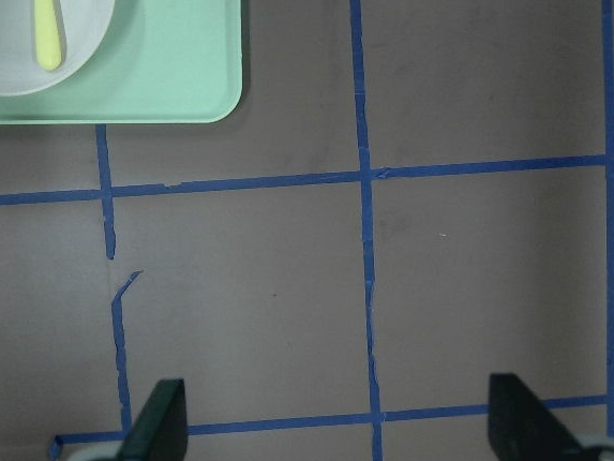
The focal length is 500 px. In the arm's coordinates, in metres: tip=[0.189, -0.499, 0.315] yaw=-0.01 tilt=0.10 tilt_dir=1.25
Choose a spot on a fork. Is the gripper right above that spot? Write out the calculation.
Fork: at (46, 2)
Going straight down, the gripper lands at: (303, 265)
Offset right in the picture ≈ -0.226 m
Offset up in the picture ≈ 0.243 m
Picture right, in the arm's axes = (cos(yaw), sin(yaw)) = (cos(-0.01), sin(-0.01)) = (1.000, -0.010)
Picture up, in the arm's axes = (-sin(yaw), cos(yaw)) = (0.010, 1.000)
Move = offset right × picture right + offset up × picture up = -0.226 × (1.000, -0.010) + 0.243 × (0.010, 1.000) = (-0.224, 0.245) m
New position = tip + move = (0.189, -0.499) + (-0.224, 0.245) = (-0.035, -0.254) m
Length of the move = √((-0.224)² + 0.245²) = 0.332 m
Lined up (within 0.02 m)? 0.332 ≥ 0.02, so no
